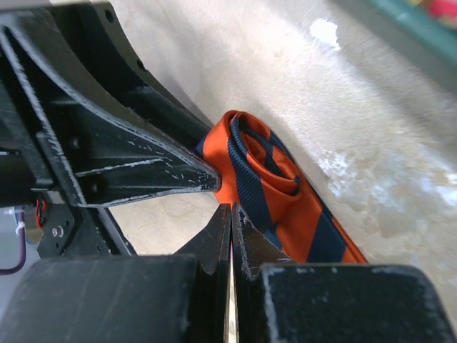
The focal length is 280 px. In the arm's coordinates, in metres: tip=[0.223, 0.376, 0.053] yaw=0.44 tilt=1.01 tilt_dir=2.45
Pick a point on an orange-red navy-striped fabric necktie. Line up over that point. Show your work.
Orange-red navy-striped fabric necktie: pixel (264, 180)
Spot straight below the gripper: (269, 203)
Gap right in the image: about 0.016 m
Gap up in the image: about 0.016 m
Image right, in the arm's axes = (cos(yaw), sin(yaw)) = (cos(0.44), sin(0.44)) = (0.905, 0.426)
Image up, in the arm's axes = (-sin(yaw), cos(yaw)) = (-0.426, 0.905)
Move = gap right * image right + gap up * image up = 0.016 * (0.905, 0.426) + 0.016 * (-0.426, 0.905) = (0.008, 0.021) m
Goal = tip + move = (0.223, 0.376) + (0.008, 0.021) = (0.231, 0.397) m
Distance to move = sqrt(0.008^2 + 0.021^2) = 0.022 m
Lined up before the move (within 0.02 m)? 0.022 >= 0.02, so no
